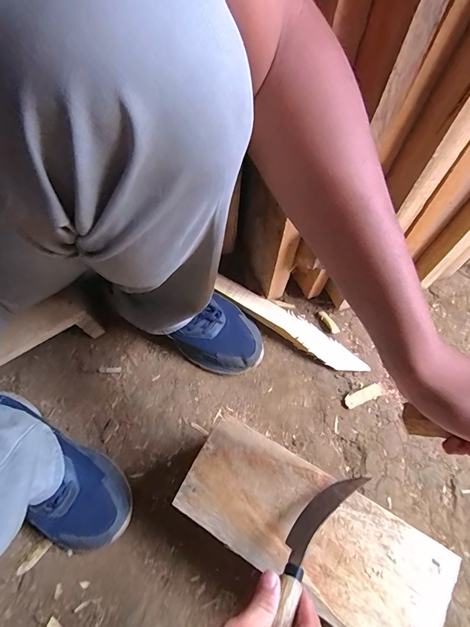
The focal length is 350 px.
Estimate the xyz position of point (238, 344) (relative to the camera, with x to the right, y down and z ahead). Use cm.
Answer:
(0.6, 4.9, 55.0)

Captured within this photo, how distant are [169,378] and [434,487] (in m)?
0.419

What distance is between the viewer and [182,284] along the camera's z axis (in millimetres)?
373

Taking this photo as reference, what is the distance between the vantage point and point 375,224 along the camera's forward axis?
235 millimetres

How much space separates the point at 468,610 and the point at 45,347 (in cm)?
70.2

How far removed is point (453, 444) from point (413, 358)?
8.1 cm

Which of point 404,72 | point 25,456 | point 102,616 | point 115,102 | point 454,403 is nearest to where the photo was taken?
point 115,102

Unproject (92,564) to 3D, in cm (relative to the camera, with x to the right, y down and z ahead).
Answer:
(-19.2, 33.8, 47.0)

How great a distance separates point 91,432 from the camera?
0.543 m

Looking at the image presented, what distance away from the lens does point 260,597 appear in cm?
27.9

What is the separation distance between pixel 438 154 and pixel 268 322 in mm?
322

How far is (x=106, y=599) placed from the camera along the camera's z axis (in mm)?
454

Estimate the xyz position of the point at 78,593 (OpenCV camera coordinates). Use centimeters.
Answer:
(-20.5, 36.7, 45.8)

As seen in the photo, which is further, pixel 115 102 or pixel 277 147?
pixel 277 147

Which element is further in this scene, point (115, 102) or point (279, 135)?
point (279, 135)

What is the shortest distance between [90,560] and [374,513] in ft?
1.241

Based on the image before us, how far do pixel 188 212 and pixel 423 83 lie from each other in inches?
10.79

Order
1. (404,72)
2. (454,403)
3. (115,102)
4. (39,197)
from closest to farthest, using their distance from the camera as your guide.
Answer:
(115,102) < (39,197) < (454,403) < (404,72)

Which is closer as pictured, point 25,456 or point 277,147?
point 277,147

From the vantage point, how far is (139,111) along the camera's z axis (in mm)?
143

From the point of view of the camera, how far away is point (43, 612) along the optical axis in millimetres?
448

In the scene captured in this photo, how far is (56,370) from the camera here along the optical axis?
0.583 m

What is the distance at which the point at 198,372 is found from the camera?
1.893 feet
